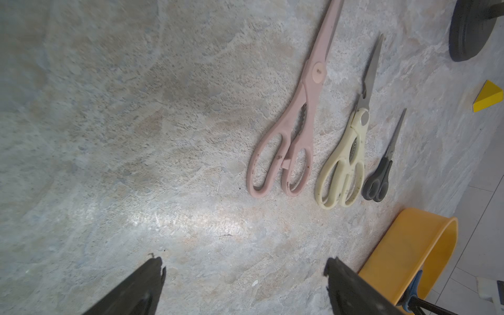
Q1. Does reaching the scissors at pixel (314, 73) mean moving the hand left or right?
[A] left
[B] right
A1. [B] right

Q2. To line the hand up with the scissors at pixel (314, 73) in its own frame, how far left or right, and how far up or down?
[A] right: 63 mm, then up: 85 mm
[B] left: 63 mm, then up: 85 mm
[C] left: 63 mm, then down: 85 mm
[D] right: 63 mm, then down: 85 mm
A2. [A] right: 63 mm, then up: 85 mm

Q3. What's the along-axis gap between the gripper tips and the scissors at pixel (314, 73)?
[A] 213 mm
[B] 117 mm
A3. [B] 117 mm

